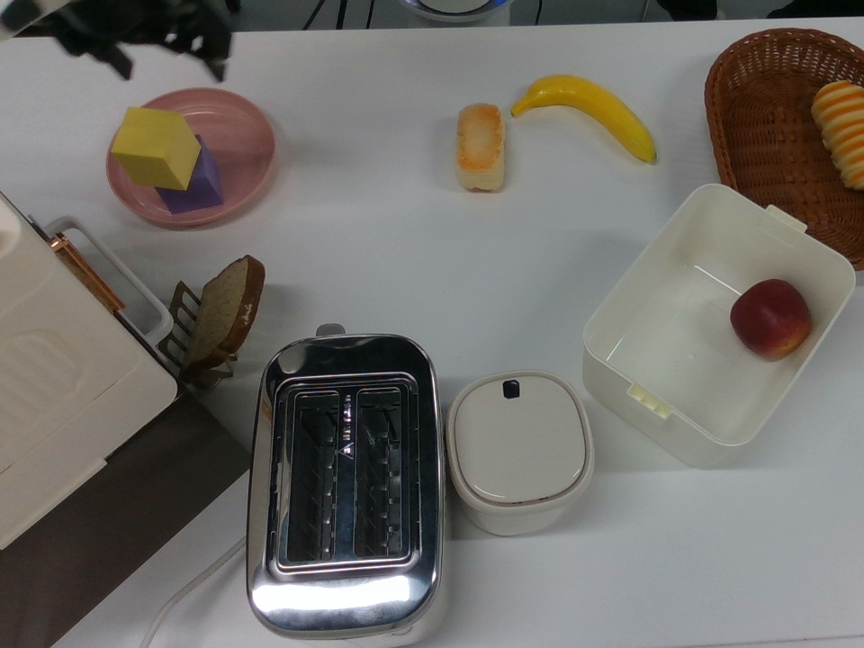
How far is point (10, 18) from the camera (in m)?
0.576
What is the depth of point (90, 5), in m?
0.612
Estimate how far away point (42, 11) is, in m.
0.588
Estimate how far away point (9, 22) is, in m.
0.576
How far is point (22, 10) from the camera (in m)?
0.578
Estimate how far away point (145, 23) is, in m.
0.675
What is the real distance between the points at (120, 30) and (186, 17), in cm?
5.3
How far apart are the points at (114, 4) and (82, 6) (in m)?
0.023
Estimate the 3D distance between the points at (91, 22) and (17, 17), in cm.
6.1
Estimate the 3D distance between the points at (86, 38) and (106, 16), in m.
0.118
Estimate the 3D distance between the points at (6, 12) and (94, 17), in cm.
6.8
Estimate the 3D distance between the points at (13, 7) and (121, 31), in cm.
8.7
